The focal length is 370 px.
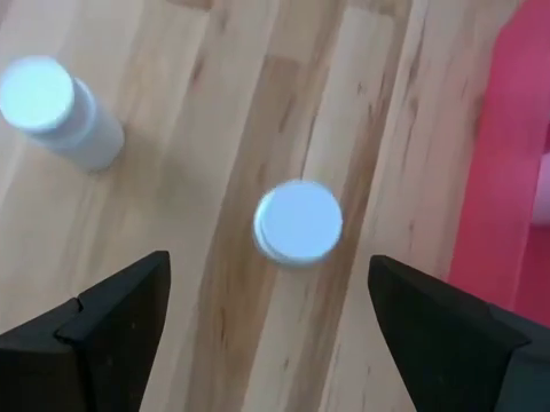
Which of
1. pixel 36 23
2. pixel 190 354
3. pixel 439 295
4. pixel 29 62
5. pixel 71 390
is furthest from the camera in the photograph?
pixel 36 23

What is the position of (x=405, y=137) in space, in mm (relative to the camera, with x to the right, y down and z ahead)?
(84, -44, 249)

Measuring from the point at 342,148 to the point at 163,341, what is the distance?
0.164 meters

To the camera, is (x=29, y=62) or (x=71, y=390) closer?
(x=71, y=390)

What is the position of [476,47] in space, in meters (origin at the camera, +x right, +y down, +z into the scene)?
(0.136, -0.108, 0.264)

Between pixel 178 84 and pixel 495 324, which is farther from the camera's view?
pixel 178 84

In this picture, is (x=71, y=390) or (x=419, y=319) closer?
(x=71, y=390)

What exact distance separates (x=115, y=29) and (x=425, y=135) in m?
0.219

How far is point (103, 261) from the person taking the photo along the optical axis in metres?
0.219

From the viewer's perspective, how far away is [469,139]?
253 mm

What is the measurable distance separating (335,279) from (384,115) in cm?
11.2

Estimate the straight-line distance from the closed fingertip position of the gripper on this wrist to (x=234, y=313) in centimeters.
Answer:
12.3

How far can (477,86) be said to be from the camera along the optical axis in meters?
0.259

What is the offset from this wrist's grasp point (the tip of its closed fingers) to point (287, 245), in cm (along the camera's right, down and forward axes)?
(0.5, -0.3, 5.1)

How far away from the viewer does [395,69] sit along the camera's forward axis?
0.840 feet

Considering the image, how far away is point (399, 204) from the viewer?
0.242 metres

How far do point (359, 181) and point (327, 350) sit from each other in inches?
4.18

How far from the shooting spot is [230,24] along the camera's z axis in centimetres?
25.0

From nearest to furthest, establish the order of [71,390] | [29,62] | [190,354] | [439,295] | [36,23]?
[71,390] < [439,295] < [29,62] < [190,354] < [36,23]

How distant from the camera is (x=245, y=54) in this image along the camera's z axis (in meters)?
0.248

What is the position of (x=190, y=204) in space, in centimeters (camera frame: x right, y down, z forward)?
(-5.3, -0.1, 22.9)

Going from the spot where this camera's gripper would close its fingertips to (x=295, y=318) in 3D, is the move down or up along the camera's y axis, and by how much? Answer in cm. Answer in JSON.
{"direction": "down", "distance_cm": 4.8}

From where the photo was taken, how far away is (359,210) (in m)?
0.239

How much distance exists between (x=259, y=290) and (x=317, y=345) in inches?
1.87

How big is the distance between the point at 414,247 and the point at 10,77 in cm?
23.8

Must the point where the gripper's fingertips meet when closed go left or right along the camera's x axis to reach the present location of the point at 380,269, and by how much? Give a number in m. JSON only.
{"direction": "right", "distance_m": 0.030}

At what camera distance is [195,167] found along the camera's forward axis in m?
0.233
